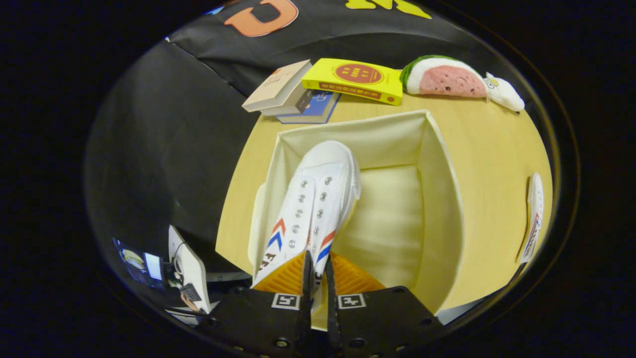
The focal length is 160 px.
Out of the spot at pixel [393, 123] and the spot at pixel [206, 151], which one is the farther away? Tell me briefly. The spot at pixel [206, 151] lies farther out.
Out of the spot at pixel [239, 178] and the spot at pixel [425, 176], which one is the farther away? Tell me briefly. The spot at pixel [239, 178] lies farther out.
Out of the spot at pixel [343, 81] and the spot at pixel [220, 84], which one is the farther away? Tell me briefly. The spot at pixel [220, 84] lies farther out.
